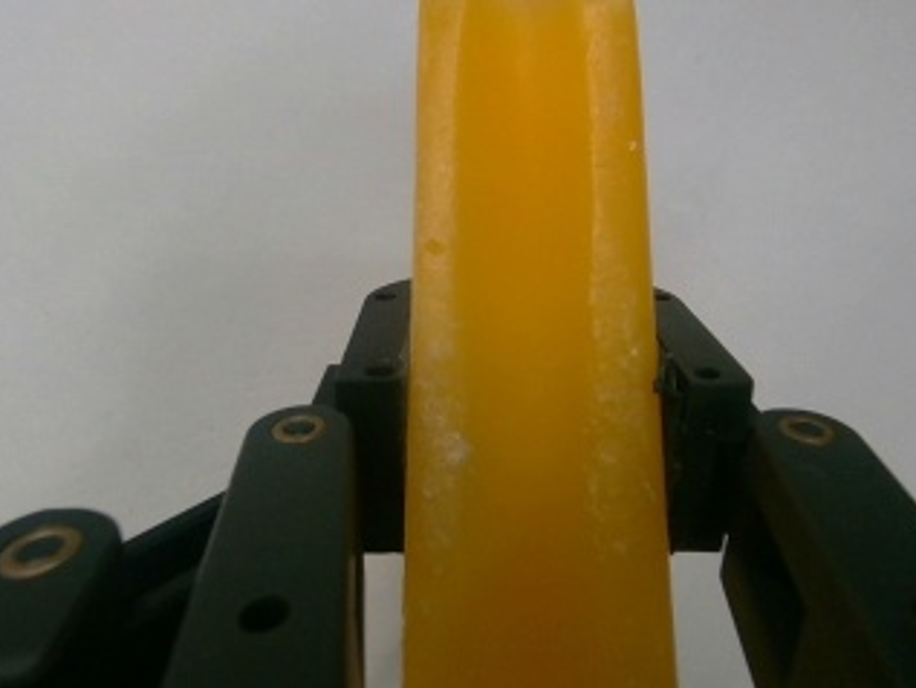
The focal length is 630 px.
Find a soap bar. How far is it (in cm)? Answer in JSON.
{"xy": [538, 614], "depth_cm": 7.3}
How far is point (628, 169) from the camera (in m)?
0.091
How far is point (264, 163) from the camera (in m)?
0.186
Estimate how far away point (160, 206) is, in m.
0.181
